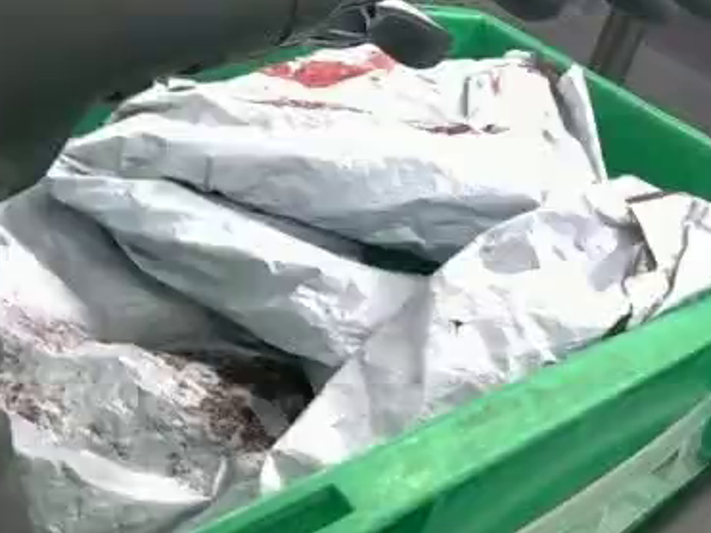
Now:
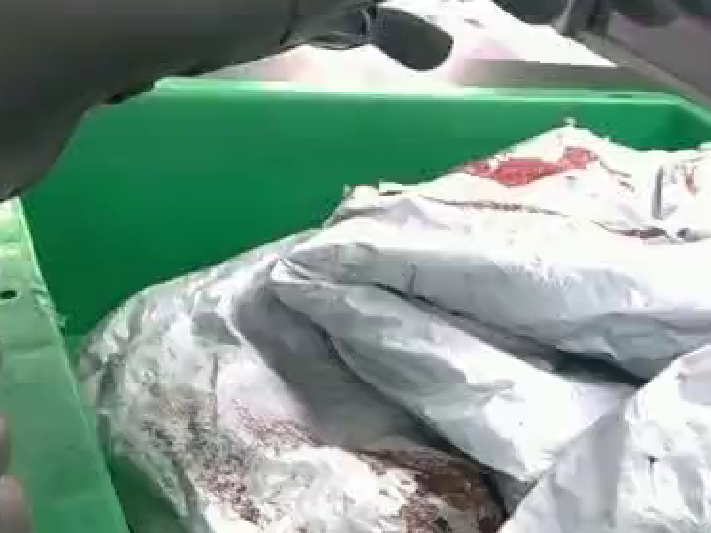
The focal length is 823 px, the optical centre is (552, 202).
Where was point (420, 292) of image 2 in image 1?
[216, 186]
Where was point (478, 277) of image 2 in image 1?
[277, 167]
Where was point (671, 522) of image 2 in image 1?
[477, 378]
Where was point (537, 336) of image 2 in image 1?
[343, 229]
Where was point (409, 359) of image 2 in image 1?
[206, 252]
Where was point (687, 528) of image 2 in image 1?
[493, 382]
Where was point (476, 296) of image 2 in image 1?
[276, 187]
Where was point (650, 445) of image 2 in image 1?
[456, 311]
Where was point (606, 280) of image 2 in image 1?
[411, 167]
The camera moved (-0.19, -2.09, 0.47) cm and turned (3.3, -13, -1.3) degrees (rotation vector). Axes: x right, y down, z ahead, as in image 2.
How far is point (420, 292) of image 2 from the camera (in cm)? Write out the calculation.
In image 1: (216, 186)
Lens distortion: small
Corrected for the turn = (216, 186) rotated by (-3.3, 13, 1.3) degrees = (418, 228)
Shift in y = 228 − 292 = -64 px
Pixels from centre = 228 − 202 = 26 px
Depth = (focal length × move down − pixels from centre × move ahead) / shift = (823 × (-2.09) − 26 × 0.47) / (-64) = (-1720.07 − 12.22) / (-64) = -1732.29 / (-64) = 27.1 cm
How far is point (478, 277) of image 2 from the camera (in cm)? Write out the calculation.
In image 1: (277, 167)
Lens distortion: small
Corrected for the turn = (277, 167) rotated by (-3.3, 13, 1.3) degrees = (474, 211)
Shift in y = 211 − 277 = -66 px
Pixels from centre = 211 − 202 = 9 px
Depth = (focal length × move down − pixels from centre × move ahead) / shift = (823 × (-2.09) − 9 × 0.47) / (-66) = (-1720.07 − 4.23) / (-66) = -1724.3 / (-66) = 26.1 cm
